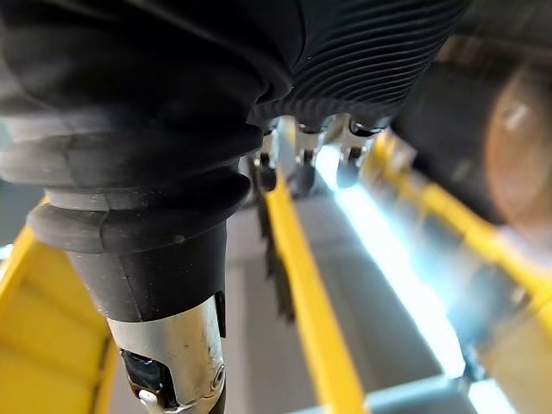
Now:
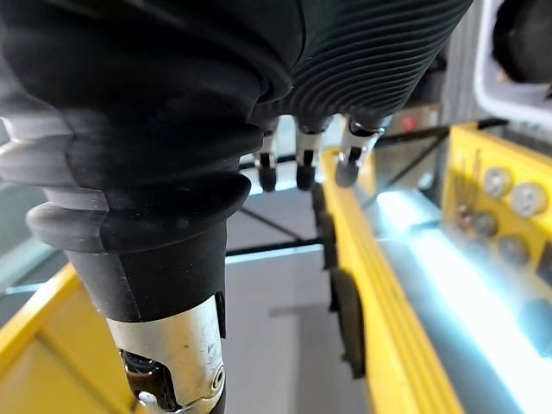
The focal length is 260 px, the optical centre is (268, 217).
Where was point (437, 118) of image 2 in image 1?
hidden
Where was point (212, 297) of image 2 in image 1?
on the gripper
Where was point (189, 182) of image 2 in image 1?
on the gripper
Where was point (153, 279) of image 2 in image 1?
on the gripper
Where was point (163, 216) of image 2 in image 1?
on the gripper
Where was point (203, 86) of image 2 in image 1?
on the gripper
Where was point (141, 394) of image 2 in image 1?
on the gripper
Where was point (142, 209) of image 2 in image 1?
on the gripper
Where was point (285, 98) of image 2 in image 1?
on the gripper
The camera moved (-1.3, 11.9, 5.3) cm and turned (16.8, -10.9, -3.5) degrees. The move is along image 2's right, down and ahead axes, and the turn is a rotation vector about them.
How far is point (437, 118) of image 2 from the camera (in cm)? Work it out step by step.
Same point in image 1: hidden, so can't triangulate
Estimated depth: about 116.1 cm
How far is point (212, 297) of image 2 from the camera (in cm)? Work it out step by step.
Same point in image 1: it moves with the camera, so can't triangulate
Estimated depth: about 8.9 cm
